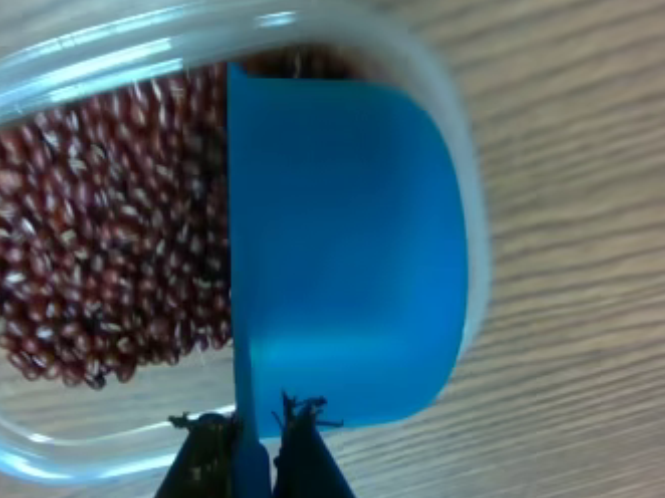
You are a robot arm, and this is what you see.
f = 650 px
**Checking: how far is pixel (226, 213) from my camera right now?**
207 mm

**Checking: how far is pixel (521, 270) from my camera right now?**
262 mm

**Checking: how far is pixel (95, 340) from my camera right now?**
207 mm

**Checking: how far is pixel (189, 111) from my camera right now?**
192 mm

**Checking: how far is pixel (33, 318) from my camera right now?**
197 mm

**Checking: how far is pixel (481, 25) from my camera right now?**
228 mm

